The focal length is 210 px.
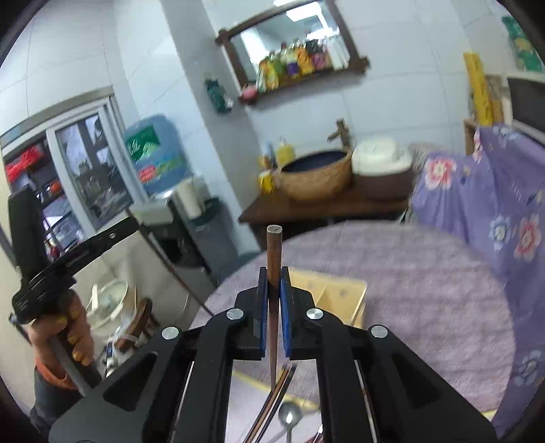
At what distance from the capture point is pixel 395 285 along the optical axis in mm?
394

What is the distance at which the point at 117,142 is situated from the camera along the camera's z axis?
914mm

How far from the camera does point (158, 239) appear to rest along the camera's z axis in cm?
107.3

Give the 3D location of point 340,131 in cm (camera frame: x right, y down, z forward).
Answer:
(34.5, -45.3, 96.5)

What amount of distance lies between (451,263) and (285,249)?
0.496 metres

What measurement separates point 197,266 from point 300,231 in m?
0.618

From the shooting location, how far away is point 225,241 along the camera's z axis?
47.44 inches

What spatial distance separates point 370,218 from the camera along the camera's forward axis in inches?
29.84

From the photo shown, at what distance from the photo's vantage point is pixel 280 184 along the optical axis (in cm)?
94.8

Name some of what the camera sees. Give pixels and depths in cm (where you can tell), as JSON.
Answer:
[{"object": "metal spoon", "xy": [290, 417]}, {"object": "wooden box", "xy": [336, 294], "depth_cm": 30.8}, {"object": "table", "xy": [425, 299], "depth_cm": 32.6}]

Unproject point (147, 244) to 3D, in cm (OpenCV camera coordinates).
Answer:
(-73.3, 14.5, 106.1)

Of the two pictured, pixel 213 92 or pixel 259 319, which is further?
pixel 213 92

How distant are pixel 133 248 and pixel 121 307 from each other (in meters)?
0.520

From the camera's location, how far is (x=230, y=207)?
111.5 cm

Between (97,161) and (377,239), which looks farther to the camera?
(97,161)

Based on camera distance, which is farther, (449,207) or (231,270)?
(231,270)

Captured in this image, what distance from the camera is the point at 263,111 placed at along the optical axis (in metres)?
1.151

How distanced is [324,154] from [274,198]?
35.8 centimetres
